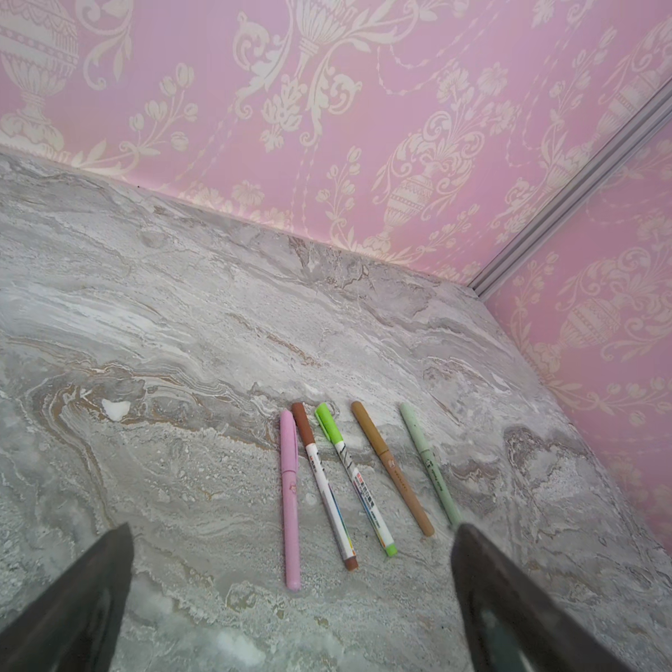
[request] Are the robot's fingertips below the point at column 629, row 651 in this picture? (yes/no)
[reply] No
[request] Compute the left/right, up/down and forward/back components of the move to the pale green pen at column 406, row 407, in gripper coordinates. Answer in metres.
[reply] 0.138 to the right, 0.196 down, 0.305 forward
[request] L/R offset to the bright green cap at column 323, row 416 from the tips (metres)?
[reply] 0.033 to the right
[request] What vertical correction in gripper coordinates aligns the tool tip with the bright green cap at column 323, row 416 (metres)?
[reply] 0.159 down
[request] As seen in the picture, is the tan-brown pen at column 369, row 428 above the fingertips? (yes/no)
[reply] Yes
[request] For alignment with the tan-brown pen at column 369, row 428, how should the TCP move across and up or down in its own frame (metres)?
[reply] 0.082 to the right, 0.181 down
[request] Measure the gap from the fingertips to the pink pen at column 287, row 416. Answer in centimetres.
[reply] 26.7
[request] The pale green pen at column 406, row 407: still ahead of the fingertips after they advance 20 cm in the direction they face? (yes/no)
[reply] Yes
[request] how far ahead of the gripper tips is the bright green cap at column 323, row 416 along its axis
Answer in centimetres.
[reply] 24.4
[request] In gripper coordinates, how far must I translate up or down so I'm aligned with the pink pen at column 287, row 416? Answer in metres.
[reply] 0.143 down
